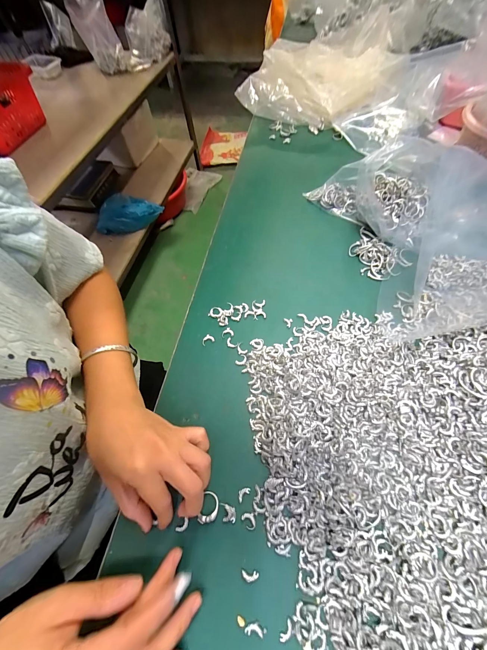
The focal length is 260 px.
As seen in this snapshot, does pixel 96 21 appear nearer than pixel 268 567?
No

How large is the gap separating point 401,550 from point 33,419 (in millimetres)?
313

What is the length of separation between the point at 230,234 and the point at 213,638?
0.46 meters

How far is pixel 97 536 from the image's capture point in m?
0.31

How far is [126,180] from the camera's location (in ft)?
4.72

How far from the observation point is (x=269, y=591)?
0.717ft

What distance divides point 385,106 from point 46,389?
0.70 m

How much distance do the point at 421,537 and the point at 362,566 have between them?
0.199 ft

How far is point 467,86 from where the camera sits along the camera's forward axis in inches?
18.60

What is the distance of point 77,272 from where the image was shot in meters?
0.30

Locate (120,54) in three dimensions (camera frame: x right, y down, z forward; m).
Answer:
(-0.556, -1.219, 1.191)

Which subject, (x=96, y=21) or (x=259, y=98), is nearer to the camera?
(x=259, y=98)

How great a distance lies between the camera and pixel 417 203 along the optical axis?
1.267 ft

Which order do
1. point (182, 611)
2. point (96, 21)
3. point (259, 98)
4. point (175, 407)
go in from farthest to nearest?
point (96, 21), point (259, 98), point (175, 407), point (182, 611)

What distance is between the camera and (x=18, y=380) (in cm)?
17.8

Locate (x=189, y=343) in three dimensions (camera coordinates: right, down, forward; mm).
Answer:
(-68, 23, 335)

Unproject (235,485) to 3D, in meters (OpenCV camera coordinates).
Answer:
(-0.007, 0.157, 0.257)

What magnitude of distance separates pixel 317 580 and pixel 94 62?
1.85 meters

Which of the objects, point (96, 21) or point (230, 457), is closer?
point (230, 457)

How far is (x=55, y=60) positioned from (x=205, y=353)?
1736 millimetres

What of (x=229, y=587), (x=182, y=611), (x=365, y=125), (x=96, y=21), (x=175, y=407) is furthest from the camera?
(x=96, y=21)

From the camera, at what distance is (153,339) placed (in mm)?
1142

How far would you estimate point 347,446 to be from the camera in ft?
0.86
